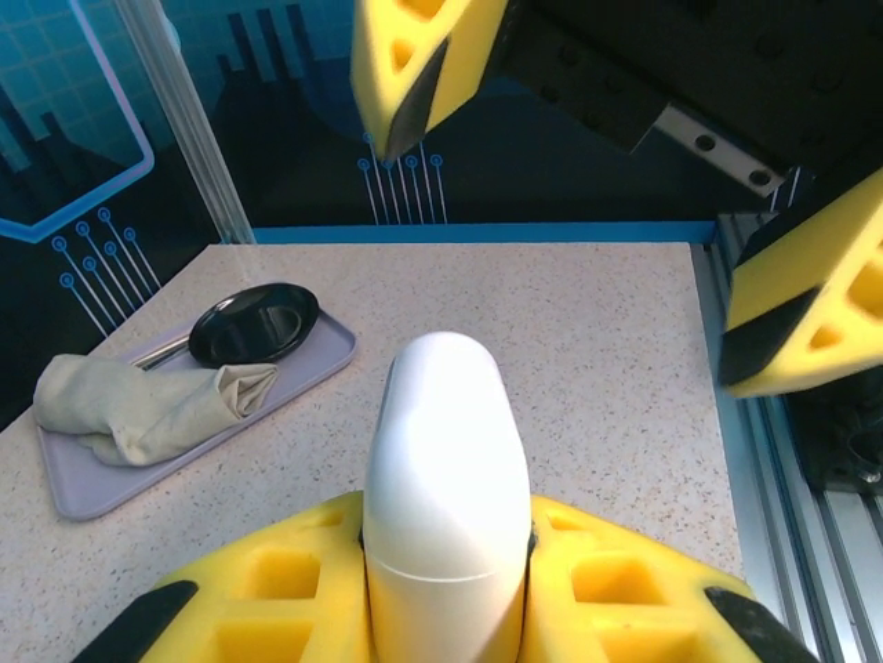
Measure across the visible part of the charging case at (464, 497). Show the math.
Physical size ~ 2.0 cm
Endpoints: (364, 497), (530, 497)
Size in the image = 530 - 364 = 166 px
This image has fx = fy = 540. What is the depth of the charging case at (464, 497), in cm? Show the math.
Depth = focal length * physical size / size in the image = 540 * 2.0 / 166 = 6.5 cm
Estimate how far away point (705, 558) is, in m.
0.349
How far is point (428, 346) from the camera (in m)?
0.085
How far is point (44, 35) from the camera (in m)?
0.600
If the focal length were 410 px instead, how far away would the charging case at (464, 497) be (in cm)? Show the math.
Depth = focal length * physical size / size in the image = 410 * 2.0 / 166 = 4.9 cm
